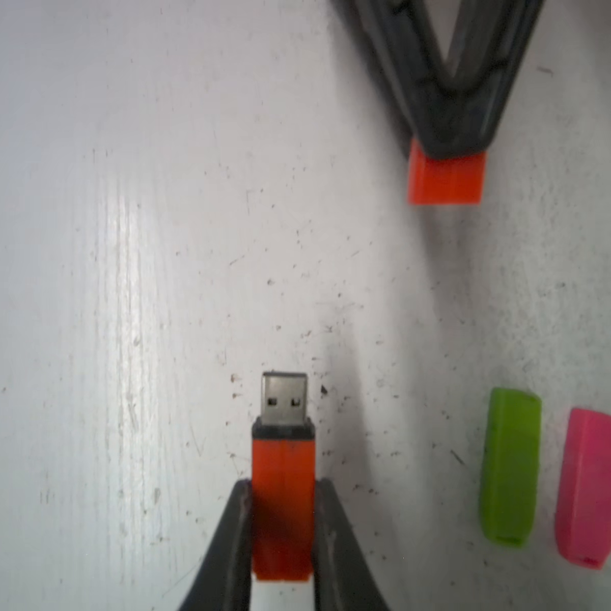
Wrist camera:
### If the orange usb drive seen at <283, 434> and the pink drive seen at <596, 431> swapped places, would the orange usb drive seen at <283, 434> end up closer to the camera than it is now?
no

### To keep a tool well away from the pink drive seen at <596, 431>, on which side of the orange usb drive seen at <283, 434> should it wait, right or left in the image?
left

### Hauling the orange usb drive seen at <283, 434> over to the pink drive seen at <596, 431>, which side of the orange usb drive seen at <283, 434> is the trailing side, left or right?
left

